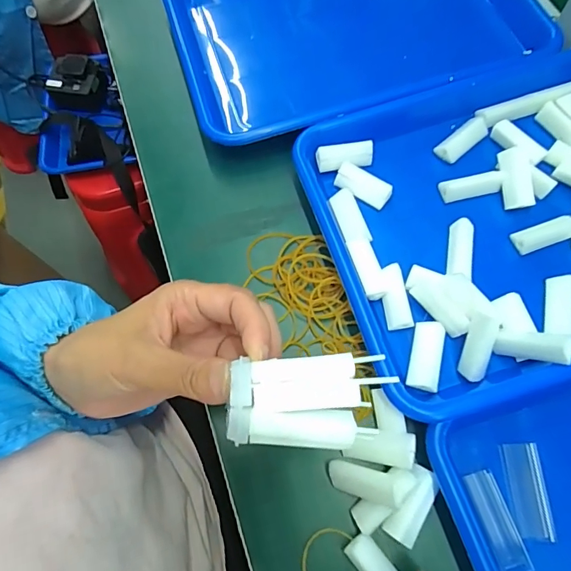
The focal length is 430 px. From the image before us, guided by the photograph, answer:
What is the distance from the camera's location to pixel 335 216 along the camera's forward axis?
339 millimetres

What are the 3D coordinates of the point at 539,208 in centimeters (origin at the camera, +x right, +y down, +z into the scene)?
(20.0, -6.0, 34.0)

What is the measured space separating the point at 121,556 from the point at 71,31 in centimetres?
156.0

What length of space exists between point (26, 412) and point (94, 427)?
0.195 feet

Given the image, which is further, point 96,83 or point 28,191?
point 28,191

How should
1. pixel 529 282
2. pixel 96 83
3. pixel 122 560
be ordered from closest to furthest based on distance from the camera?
pixel 122 560, pixel 529 282, pixel 96 83

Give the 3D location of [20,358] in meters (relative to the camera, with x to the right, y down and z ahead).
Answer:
(-0.146, 0.040, 0.237)

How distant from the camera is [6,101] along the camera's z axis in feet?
3.315

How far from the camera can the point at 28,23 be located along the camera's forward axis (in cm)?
88.2

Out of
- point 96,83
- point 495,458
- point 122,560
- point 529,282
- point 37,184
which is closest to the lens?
point 122,560

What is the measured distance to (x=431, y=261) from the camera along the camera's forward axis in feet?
1.096

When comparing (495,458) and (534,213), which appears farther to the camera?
(534,213)

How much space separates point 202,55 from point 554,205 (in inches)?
13.39

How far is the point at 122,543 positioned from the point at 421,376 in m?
0.208

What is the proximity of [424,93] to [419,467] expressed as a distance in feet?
0.969

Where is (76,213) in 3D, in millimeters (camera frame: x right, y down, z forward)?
(-686, -235, 1415)

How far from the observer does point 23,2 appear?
85.1 cm

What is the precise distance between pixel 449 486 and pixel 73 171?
0.697 metres

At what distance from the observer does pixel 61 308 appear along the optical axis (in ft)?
0.854

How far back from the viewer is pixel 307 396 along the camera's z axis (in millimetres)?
185

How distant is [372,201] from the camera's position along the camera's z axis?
0.348 meters

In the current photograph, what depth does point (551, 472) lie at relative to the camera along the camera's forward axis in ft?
0.910

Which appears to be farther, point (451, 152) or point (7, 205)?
point (7, 205)
